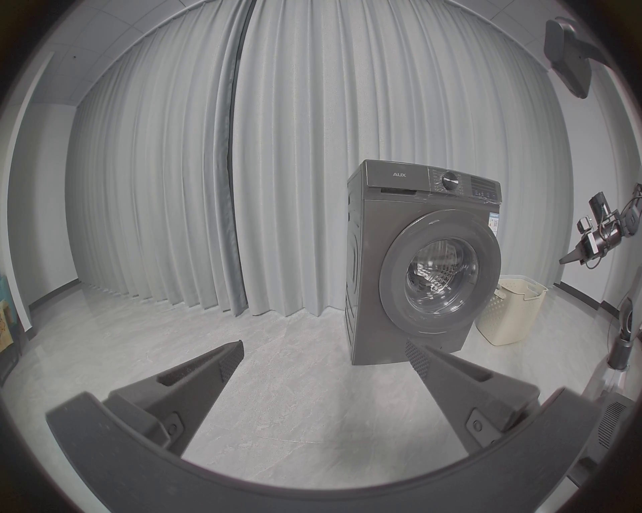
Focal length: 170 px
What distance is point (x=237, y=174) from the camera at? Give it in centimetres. 83 centimetres, roughly.
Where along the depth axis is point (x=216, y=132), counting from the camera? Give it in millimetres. About 750 millimetres.
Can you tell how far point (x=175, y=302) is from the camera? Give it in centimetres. 116 centimetres.
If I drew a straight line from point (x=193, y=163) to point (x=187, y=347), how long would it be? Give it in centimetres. Looks like 109 centimetres.
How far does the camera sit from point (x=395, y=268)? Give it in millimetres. Close to 537 millimetres.
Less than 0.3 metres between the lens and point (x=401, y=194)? no
